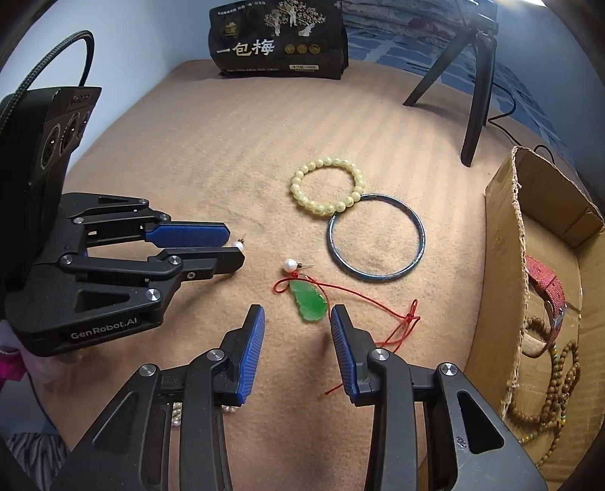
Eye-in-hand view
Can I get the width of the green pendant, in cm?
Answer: 1.5 cm
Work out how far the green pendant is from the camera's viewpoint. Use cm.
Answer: 14.0 cm
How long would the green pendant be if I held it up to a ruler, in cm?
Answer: 2.7 cm
